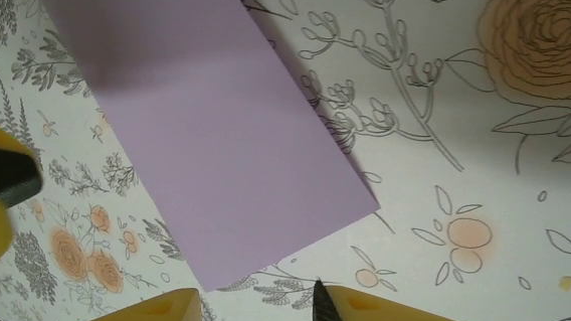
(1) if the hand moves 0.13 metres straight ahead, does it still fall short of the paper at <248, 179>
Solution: nope
